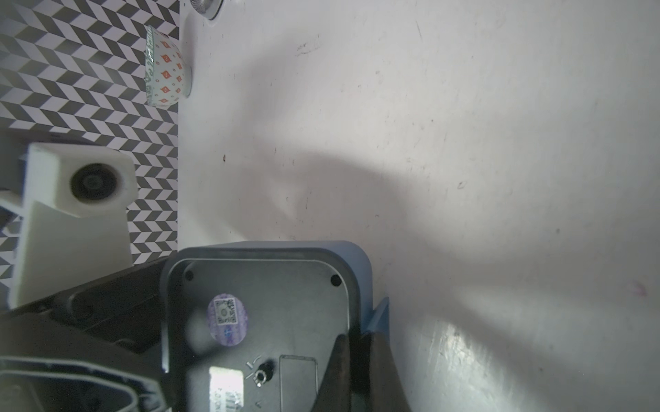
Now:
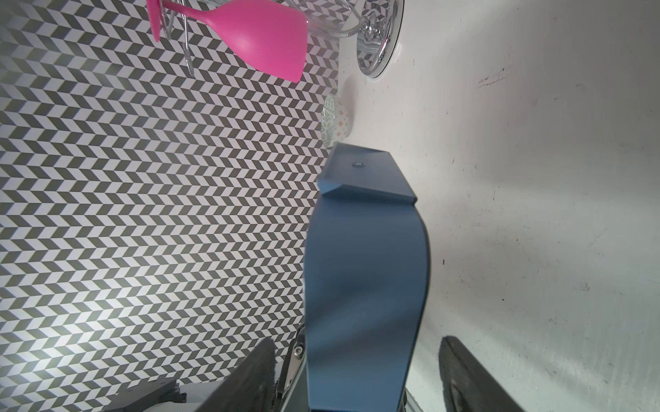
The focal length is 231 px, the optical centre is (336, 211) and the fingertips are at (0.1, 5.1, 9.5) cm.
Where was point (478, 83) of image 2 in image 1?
[297, 50]
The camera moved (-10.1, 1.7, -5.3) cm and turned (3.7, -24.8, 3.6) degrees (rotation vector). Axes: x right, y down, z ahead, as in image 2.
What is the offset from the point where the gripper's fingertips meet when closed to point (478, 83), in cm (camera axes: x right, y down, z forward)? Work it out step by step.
Match in image 1: (297, 50)
Lens distortion: small
With the camera's turn undone = (297, 50) rotated by (-3.7, 24.8, -3.6) degrees = (389, 69)
Shift in x = 389 - 478 = -89 px
Pixels from centre = 389 - 336 = 53 px
Depth = (focal length * move right - pixels from centre * move ahead) / shift = (231 * (-10.1) - 53 * (-5.3)) / (-89) = (-2333.1 - (-280.9)) / (-89) = -2052.2 / (-89) = 23.1 cm
Right of the camera ≈ 14.2 cm
Down from the camera ≈ -12.0 cm
From the fingertips = (right, down, depth) - fingertips = (14.2, -12.0, 23.1) - (0.1, 5.1, 9.5) = (14.1, -17.1, 13.6) cm
Would closing now pinch that exact spot? no
